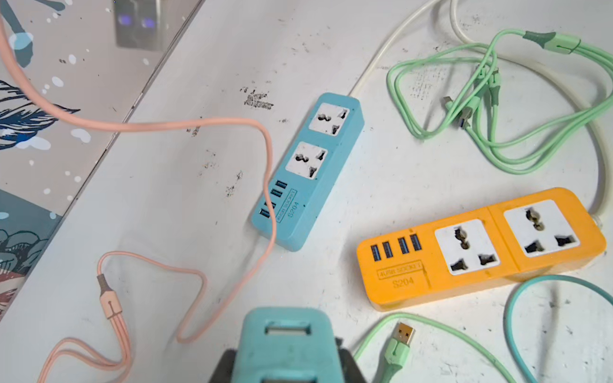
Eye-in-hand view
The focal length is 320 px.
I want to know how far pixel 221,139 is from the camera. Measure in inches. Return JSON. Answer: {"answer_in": 16.0}
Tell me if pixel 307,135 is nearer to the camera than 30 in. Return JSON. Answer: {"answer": true}
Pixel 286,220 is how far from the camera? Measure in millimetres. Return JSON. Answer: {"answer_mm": 293}
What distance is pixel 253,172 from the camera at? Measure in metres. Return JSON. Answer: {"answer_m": 0.367}
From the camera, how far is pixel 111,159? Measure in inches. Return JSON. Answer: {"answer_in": 17.9}
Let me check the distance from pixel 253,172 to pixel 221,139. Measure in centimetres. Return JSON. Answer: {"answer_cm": 7.5}
